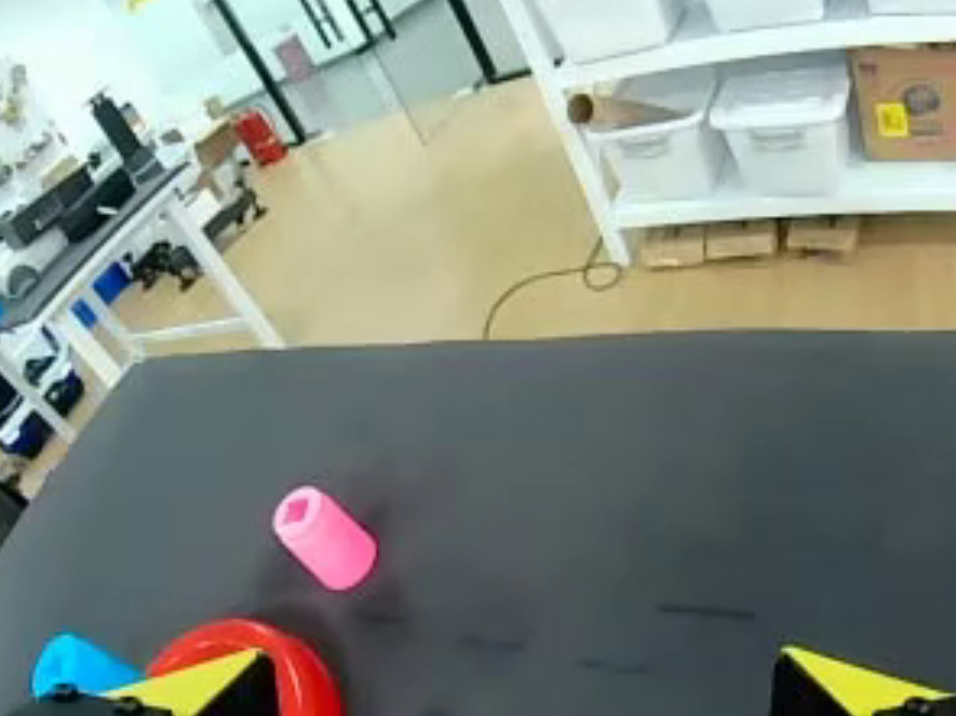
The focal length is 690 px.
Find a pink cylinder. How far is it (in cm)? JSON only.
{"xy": [309, 523], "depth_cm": 35.4}
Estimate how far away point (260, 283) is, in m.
2.655
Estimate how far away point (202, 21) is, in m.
3.625
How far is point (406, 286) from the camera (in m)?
2.123
